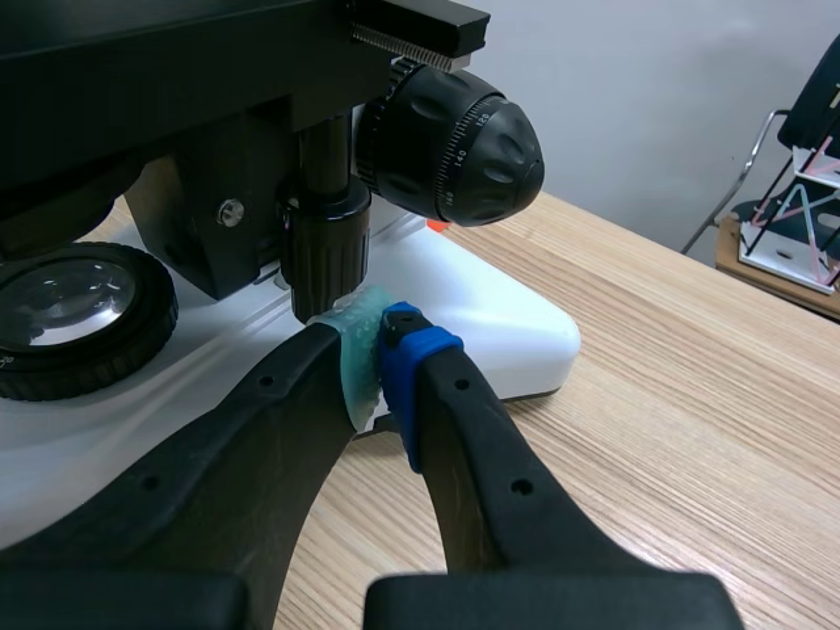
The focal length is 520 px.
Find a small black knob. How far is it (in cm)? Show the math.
Pixel: (448, 150)
Endpoints: (360, 127), (542, 163)
Span in the image = √((542 - 360)² + (163 - 127)²) = 186 px
Real span ≈ 6.2 cm
Distance = focal length · real span / span in the image = 520 · 6.2 / 186 = 17.3 cm
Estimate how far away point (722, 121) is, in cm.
108.8
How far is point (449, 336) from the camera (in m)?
0.107
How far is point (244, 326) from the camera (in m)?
0.187
